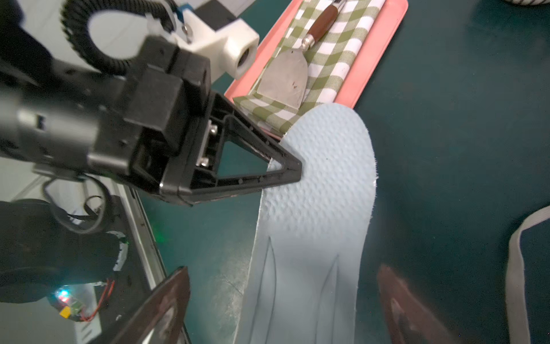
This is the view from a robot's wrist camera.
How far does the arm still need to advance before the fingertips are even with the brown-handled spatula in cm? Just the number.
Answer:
28
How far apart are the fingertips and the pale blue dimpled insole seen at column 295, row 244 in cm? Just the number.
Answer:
4
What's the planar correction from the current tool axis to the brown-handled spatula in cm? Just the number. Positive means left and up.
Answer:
[-1, 7]
